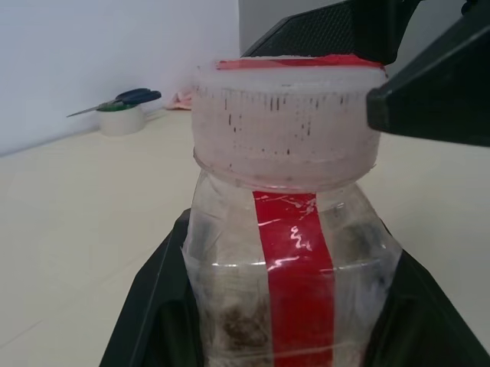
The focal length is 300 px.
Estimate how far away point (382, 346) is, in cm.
6.3
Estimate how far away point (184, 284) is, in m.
0.060
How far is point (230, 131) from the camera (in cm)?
5.8
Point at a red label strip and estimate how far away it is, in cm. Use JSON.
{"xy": [298, 260], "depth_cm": 5.7}
